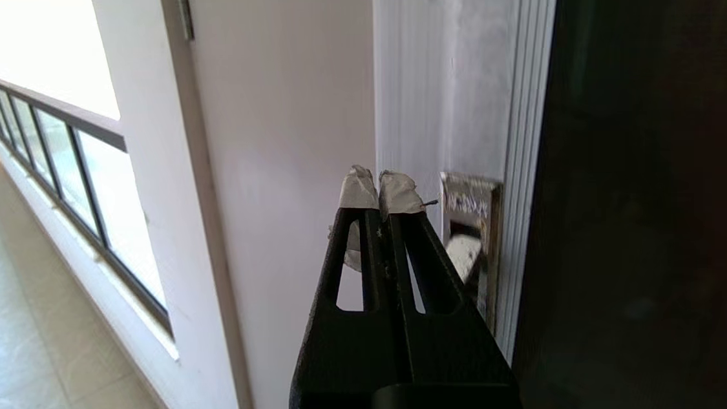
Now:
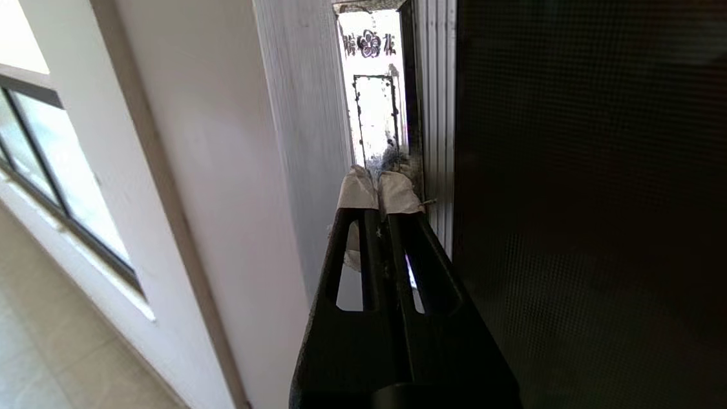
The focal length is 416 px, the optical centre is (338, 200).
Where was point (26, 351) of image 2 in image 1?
[45, 376]
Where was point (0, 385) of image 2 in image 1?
[16, 408]
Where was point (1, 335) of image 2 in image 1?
[24, 357]
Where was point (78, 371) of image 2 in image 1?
[91, 403]
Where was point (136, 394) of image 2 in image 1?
out of view
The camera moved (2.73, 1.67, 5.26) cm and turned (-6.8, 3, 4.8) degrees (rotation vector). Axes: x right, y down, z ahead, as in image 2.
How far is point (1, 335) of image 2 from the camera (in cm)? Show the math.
In image 1: (24, 357)
Lens distortion: small
Without the rotation = (24, 357) rotated by (6.8, -3, -4.8) degrees = (15, 334)
Shift in x = 15 − 1 = 14 px
Pixels from centre = 15 − 338 = -323 px
Depth = (focal length × move right − pixels from centre × move ahead) / shift = (416 × 2.73 − (-323) × 5.26) / 14 = (1135.68 − (-1698.98)) / 14 = 2834.66 / 14 = 202.5 cm
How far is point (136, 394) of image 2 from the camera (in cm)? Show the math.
In image 1: out of view, so can't triangulate
Estimated depth ≈ 176.7 cm
